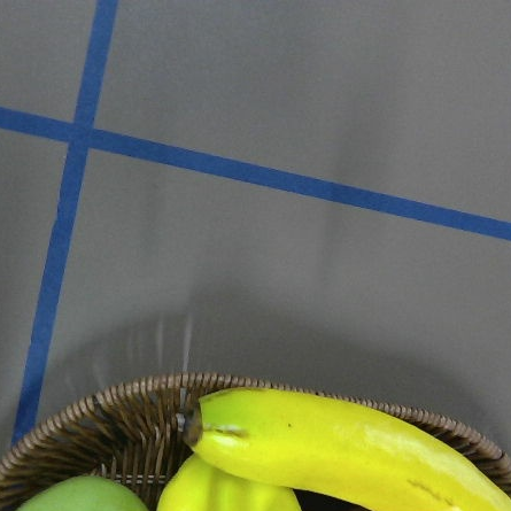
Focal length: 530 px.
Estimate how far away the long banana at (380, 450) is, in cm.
21.7
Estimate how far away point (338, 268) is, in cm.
29.0
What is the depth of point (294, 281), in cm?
28.7
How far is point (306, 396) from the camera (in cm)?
21.9
